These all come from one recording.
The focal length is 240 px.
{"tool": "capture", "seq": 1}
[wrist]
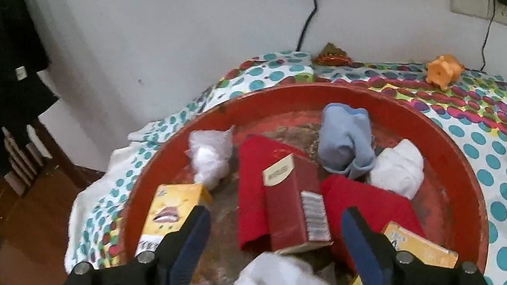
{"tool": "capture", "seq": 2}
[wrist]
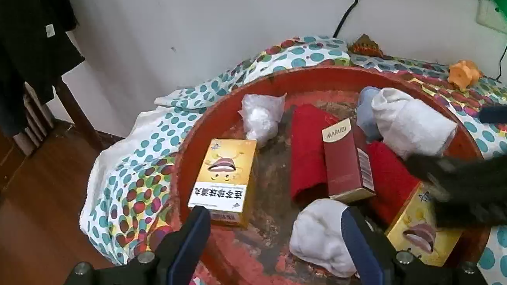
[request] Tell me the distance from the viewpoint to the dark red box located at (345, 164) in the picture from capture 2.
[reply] 0.175 metres
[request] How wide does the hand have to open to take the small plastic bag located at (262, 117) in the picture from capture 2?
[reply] 0.043 metres
